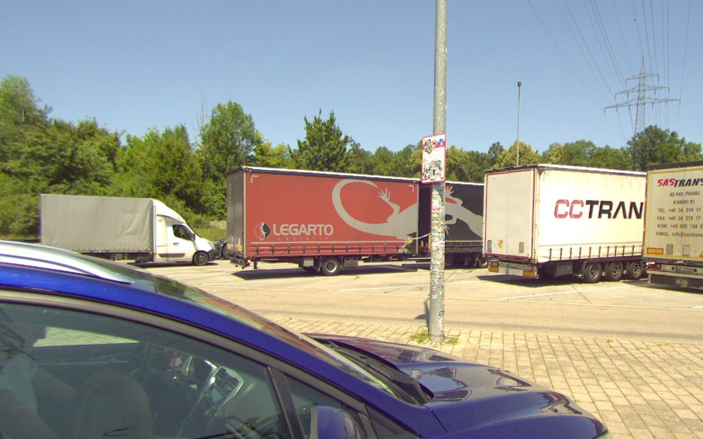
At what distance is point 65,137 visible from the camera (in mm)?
39390

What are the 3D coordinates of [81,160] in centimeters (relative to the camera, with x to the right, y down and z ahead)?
(-2135, -442, 3914)

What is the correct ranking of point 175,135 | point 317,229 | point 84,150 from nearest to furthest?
point 317,229 < point 84,150 < point 175,135

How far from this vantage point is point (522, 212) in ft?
52.4

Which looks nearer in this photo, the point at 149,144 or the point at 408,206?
the point at 408,206

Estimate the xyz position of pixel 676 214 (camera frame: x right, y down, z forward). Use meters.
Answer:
(10.56, -0.15, 14.96)

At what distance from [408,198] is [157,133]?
1315 inches

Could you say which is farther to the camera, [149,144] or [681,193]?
[149,144]

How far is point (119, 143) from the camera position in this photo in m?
48.1

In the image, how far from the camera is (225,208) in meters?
19.7

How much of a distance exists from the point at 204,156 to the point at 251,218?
2729cm

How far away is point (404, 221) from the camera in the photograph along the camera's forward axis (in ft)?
68.3

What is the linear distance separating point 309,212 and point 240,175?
2.95 m

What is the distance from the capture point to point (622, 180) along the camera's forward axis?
58.3ft

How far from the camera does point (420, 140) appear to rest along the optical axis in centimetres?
667

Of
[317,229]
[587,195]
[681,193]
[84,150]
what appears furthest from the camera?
[84,150]

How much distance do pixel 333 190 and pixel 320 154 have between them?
25508 mm

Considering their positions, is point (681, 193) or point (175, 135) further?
point (175, 135)

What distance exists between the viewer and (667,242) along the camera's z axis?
594 inches

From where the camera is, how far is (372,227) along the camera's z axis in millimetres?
20026

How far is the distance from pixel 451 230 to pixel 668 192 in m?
9.14

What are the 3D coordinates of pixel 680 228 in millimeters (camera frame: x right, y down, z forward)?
(10558, 285, 14755)

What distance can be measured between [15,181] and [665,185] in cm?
4044
